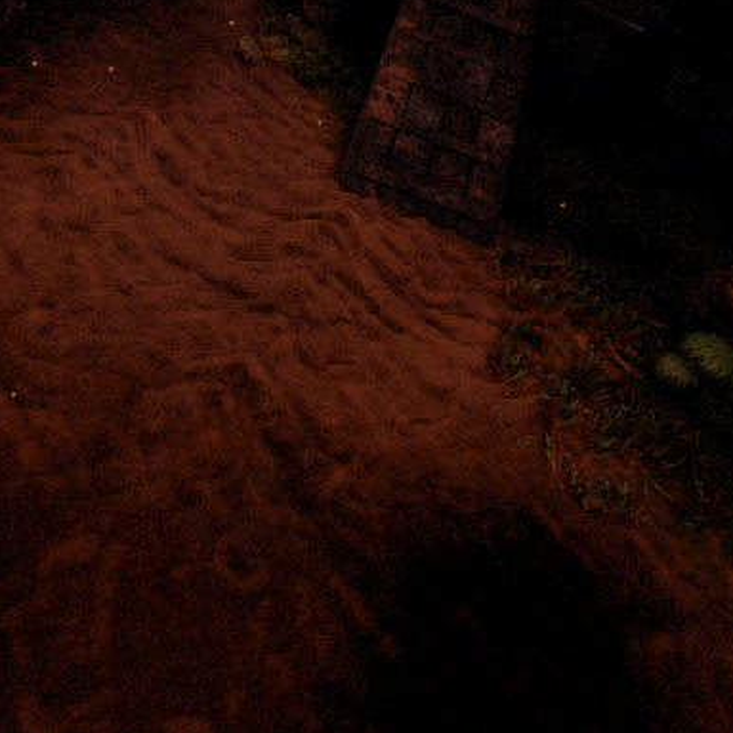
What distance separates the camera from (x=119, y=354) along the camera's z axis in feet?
8.15

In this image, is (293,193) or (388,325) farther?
(293,193)

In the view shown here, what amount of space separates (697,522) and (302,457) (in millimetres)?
1924

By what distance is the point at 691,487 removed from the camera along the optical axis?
3207 millimetres

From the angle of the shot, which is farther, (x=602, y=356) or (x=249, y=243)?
(x=602, y=356)

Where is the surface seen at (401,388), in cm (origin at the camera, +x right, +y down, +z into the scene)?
(16, 9, 294)

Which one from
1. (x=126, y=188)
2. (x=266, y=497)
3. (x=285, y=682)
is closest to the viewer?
(x=285, y=682)

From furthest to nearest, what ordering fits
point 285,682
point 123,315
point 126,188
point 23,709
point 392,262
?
point 392,262 → point 126,188 → point 123,315 → point 285,682 → point 23,709

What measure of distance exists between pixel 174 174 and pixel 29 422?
1755 mm

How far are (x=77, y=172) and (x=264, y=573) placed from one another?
2264 millimetres

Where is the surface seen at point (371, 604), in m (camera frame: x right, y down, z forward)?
(0.01, 0.81, 2.24)

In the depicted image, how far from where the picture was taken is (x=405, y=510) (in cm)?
254

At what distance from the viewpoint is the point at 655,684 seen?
2.48m

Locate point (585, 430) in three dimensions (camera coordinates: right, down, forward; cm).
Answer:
(108, 30, 316)

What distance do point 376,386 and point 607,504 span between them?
1172mm

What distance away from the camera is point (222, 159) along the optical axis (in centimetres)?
357

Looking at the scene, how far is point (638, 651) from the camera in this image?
8.34 feet

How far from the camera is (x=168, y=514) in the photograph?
2164 millimetres

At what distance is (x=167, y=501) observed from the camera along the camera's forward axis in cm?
219

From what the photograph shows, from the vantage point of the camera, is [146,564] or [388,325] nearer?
[146,564]

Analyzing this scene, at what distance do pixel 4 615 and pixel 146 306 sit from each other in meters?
1.33

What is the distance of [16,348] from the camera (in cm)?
234

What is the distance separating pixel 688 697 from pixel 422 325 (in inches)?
73.1
